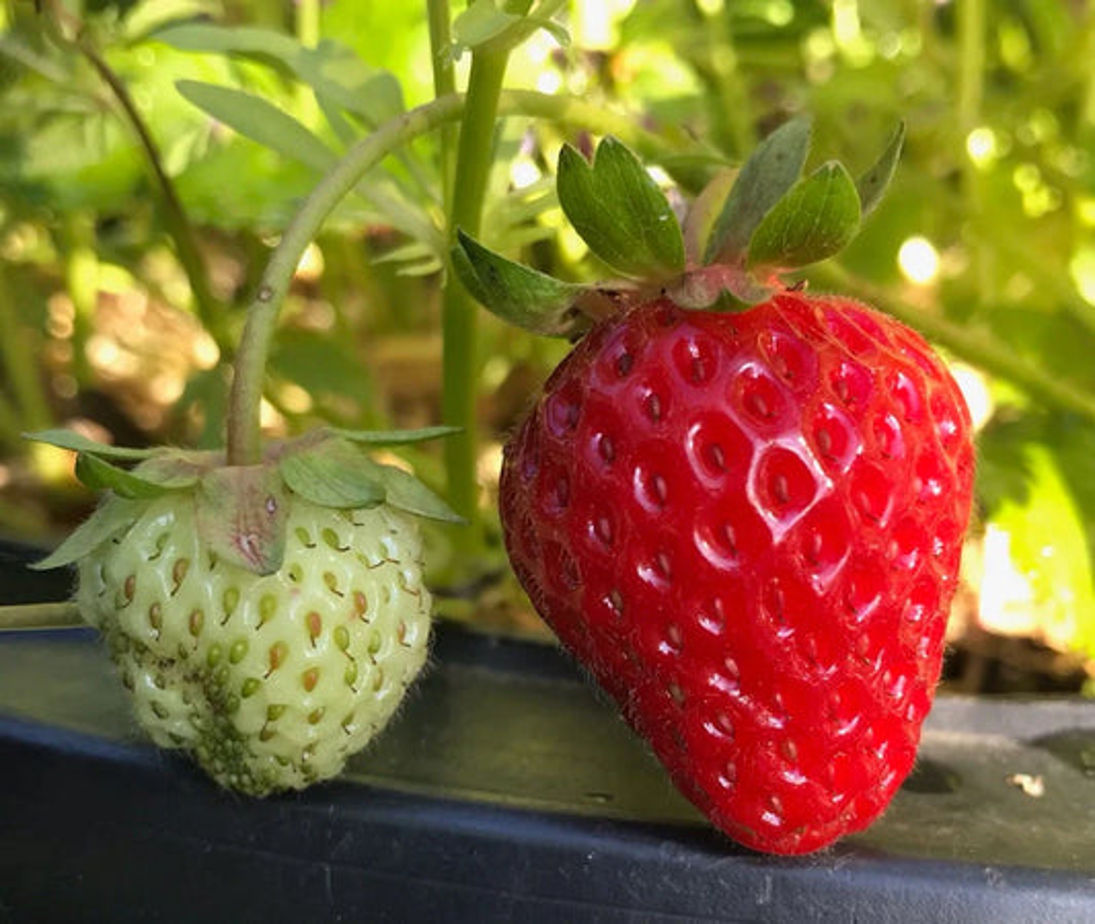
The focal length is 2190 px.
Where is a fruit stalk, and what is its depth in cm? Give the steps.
Pixel: (335, 194)
Edges: (229, 403), (549, 95)
Size in the image = √((549 − 229)² + (403 − 95)²) = 444 px
True size ≈ 3.3 cm
Distance = focal length × true size / size in the image = 2190 × 3.3 / 444 = 16.3 cm
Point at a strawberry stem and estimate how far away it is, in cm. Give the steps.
Pixel: (455, 294)
Edges: (471, 536), (479, 52)
Size in the image = √((479 − 471)² + (536 − 52)²) = 484 px
True size ≈ 4.3 cm
Distance = focal length × true size / size in the image = 2190 × 4.3 / 484 = 19.5 cm
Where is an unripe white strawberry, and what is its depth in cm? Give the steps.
Pixel: (259, 600)
Edges: (50, 436), (403, 690)
Size in the image = √((403 − 50)² + (690 − 436)²) = 435 px
True size ≈ 3.1 cm
Distance = focal length × true size / size in the image = 2190 × 3.1 / 435 = 15.6 cm
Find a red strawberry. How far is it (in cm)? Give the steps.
Pixel: (738, 491)
Edges: (621, 146), (818, 842)
Size in the image = √((818 − 621)² + (842 − 146)²) = 723 px
True size ≈ 5.2 cm
Distance = focal length × true size / size in the image = 2190 × 5.2 / 723 = 15.8 cm
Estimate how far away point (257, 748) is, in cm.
15.9
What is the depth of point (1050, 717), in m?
0.20
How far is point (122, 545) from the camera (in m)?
0.16
